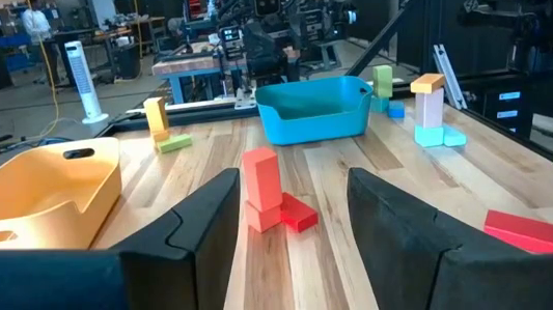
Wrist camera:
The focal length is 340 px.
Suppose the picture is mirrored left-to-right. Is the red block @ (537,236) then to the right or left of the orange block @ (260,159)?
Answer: left
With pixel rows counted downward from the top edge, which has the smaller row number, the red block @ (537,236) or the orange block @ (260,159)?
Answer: the orange block
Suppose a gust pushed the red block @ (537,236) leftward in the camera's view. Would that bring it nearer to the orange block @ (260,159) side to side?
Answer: yes
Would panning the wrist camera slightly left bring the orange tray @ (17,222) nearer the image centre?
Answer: yes
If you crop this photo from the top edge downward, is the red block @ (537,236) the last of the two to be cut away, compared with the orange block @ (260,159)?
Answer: yes
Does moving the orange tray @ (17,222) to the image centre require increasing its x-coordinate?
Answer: yes
